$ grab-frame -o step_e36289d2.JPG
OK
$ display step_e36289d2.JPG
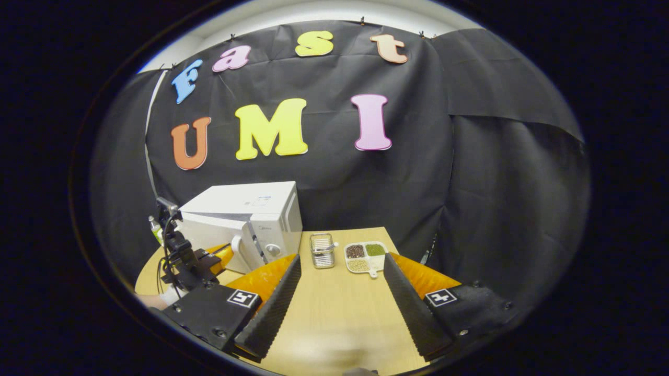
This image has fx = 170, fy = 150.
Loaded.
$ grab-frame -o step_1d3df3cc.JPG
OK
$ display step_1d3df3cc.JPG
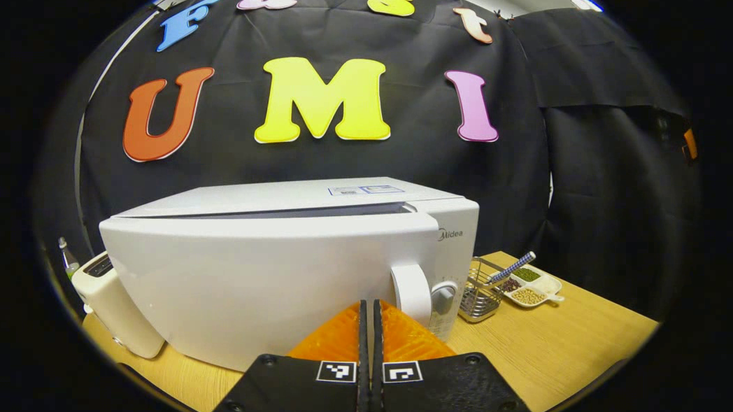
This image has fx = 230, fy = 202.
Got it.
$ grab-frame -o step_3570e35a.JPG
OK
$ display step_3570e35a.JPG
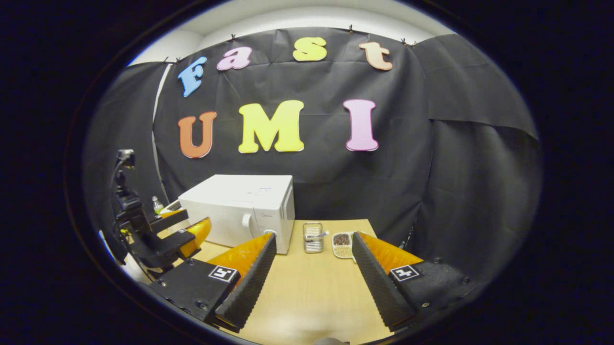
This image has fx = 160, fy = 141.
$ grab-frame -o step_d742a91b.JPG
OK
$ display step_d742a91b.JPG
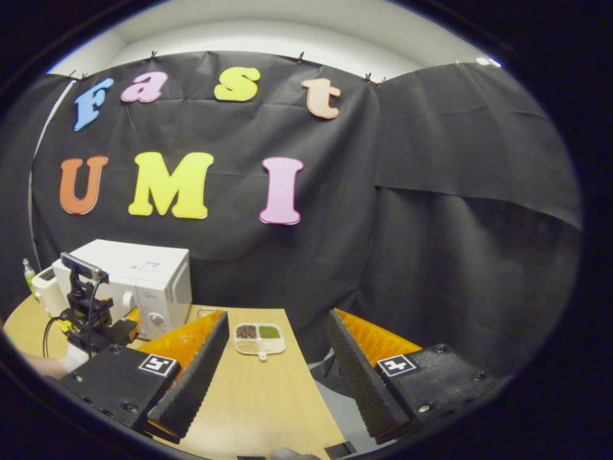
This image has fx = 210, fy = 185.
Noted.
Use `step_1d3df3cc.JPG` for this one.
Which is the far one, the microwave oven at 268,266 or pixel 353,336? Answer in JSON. {"result": "microwave oven at 268,266"}
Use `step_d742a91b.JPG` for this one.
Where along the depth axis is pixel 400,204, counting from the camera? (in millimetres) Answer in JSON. {"result_mm": 777}
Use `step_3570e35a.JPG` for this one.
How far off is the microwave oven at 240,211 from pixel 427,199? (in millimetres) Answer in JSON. {"result_mm": 943}
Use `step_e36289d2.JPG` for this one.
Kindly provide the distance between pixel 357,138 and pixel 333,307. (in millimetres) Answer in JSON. {"result_mm": 732}
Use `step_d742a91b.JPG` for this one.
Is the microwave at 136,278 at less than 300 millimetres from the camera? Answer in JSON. {"result": false}
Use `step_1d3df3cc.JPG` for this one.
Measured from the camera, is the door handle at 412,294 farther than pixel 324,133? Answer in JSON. {"result": false}
